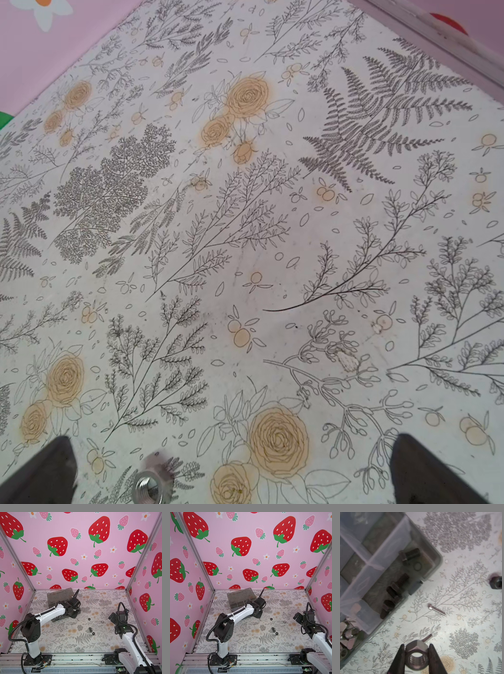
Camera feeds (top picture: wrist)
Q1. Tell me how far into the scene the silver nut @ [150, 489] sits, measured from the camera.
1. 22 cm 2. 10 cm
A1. 1

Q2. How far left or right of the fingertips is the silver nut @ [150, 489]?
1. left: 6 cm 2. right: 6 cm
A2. 1

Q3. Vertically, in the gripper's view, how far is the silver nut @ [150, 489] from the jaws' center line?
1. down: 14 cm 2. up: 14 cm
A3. 1

